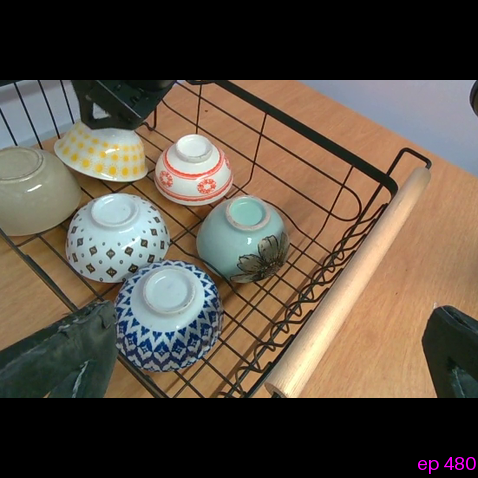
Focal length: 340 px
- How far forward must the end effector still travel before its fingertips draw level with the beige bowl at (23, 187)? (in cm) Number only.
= 27
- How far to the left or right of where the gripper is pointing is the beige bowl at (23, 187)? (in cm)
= left by 28
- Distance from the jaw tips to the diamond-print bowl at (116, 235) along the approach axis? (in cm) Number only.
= 24
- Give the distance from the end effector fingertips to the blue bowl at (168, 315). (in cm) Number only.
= 25
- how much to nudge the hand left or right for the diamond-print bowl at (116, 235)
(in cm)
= left by 17
